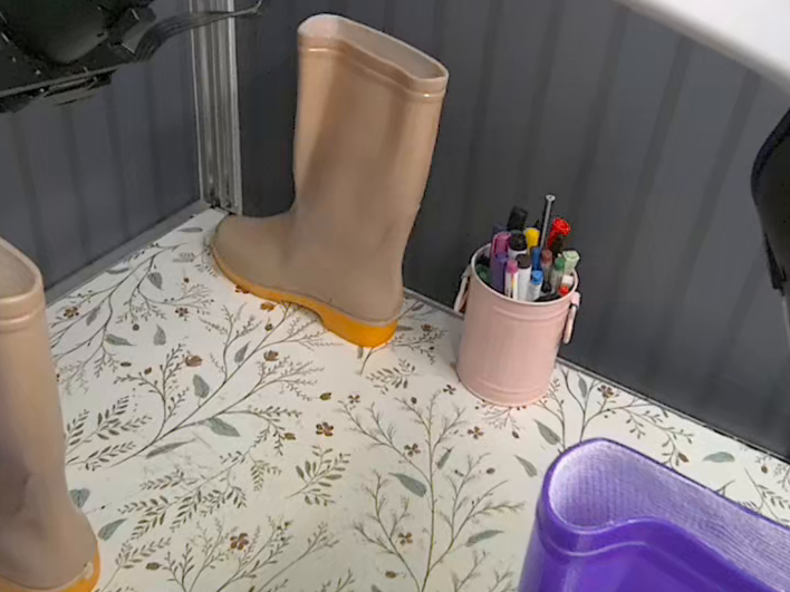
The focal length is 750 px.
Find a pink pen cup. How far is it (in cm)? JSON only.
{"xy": [514, 336], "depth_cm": 66.3}
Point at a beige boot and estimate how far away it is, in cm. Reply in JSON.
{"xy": [314, 256], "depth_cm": 74.8}
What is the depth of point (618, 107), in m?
0.673
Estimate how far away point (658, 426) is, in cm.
69.8
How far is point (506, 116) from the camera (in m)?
0.736
